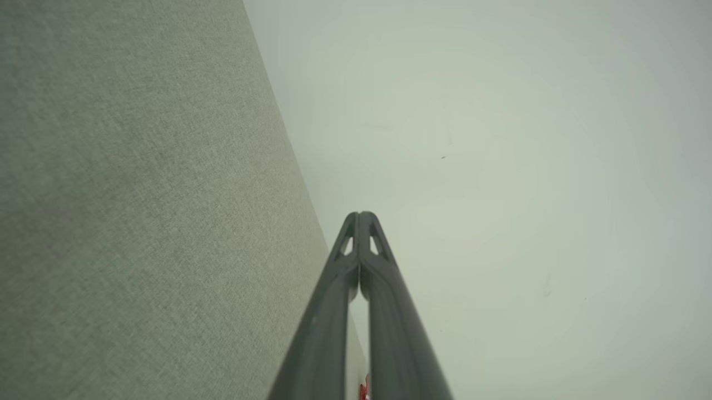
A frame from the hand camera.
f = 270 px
Operator: How far into the scene is the point at <144, 265>, counting from the camera (cm)? Reply in plain English.
Robot: Close to 13.9 cm.
Operator: At what distance from the camera does the point at <294, 51> appear (cm)? Reply in plain English.
Robot: I'd say 47.9 cm.
Operator: Need the farther of the point at <209, 254> and the point at <462, 105> from the camera. Reply in plain English.
Robot: the point at <462, 105>
Operator: Camera distance of the point at <113, 333> (cm)? Reply in plain English.
Robot: Close to 12.2 cm.
Operator: Can you see whether the point at <75, 79> or the point at <579, 214> is farther from the camera? Reply in plain English.
Robot: The point at <579, 214> is the more distant one.
Operator: How far from the point at <209, 254> is the point at <113, 333> (cm)? Reply in plain English.
Robot: It's about 6.7 cm.
Operator: Work out how far the point at <75, 79> is from the point at <144, 265>. Use cm. Reply in plain English.
Robot: That's roughly 9.5 cm.
